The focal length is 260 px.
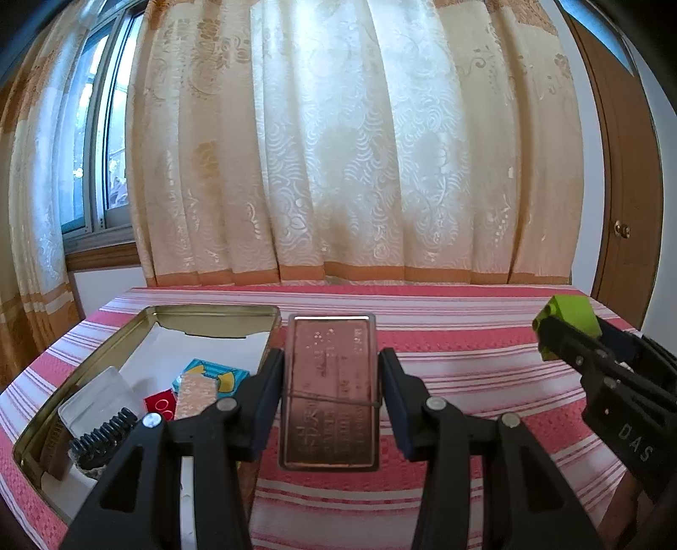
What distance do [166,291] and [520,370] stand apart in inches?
25.05

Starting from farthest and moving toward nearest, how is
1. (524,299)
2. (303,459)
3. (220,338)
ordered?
(524,299)
(220,338)
(303,459)

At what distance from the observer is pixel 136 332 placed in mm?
260

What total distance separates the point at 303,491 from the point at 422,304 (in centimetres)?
35.0

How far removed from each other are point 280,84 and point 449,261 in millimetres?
464

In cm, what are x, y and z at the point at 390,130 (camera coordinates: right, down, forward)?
(10.1, -27.4, 37.6)

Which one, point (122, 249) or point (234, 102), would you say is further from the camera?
point (122, 249)

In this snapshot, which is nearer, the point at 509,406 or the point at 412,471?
the point at 412,471

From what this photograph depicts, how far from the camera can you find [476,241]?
0.475m

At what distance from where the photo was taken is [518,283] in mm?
496

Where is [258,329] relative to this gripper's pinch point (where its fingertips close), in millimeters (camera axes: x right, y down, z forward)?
(-87, 12, 169)

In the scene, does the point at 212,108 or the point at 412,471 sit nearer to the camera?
the point at 412,471

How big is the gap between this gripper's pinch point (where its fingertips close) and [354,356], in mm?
22

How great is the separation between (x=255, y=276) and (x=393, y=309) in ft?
0.894

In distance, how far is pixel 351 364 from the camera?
0.110m

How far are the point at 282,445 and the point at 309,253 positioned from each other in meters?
0.406

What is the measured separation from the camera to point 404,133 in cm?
39.7

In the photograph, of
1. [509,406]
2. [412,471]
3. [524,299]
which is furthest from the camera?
[524,299]

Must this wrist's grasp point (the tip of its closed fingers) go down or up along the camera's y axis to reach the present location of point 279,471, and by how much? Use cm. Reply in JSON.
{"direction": "down", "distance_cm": 9.7}

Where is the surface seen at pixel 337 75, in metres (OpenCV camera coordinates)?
(0.010, -0.394, 0.355)

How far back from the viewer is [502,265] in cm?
48.2

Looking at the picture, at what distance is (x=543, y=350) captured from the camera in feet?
0.372

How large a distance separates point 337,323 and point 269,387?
0.045 metres

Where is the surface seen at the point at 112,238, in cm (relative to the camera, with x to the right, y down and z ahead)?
(-64.2, -15.0, 54.7)

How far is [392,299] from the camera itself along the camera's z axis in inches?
17.13

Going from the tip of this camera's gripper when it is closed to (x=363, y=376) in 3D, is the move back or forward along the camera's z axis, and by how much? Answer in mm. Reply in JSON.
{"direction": "back", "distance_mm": 24}

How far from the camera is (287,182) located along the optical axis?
1.336 feet
